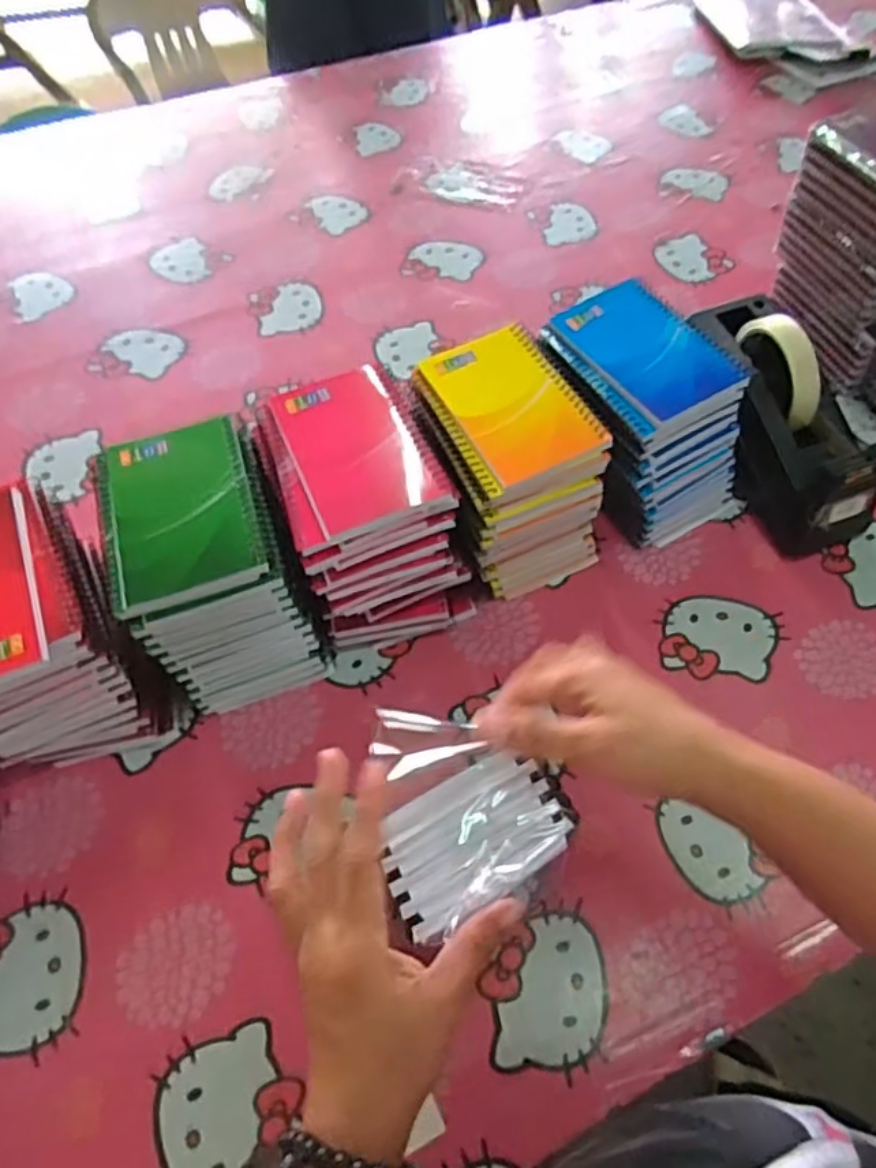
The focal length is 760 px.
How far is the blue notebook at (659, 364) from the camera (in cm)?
54.9
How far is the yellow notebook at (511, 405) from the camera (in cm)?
52.0
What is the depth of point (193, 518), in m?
0.464
